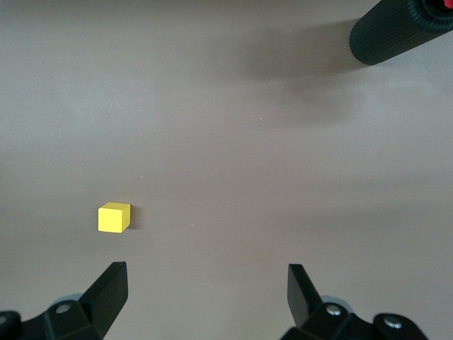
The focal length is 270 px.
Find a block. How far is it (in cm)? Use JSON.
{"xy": [114, 216], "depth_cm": 55.1}
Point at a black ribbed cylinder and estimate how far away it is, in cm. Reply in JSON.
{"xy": [397, 26], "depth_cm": 38.9}
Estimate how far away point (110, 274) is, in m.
0.131
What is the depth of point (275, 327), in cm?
64.4
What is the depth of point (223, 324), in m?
0.645
